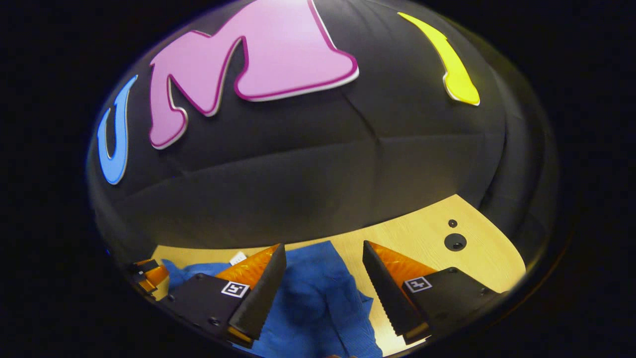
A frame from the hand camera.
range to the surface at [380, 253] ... 11.5cm.
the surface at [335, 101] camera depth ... 19.6cm.
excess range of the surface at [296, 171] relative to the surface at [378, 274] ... 15.8cm.
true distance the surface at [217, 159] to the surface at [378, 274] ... 26.8cm.
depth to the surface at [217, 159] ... 21.7cm.
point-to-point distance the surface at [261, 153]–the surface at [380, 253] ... 21.2cm.
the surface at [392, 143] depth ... 24.6cm.
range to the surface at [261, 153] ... 22.6cm.
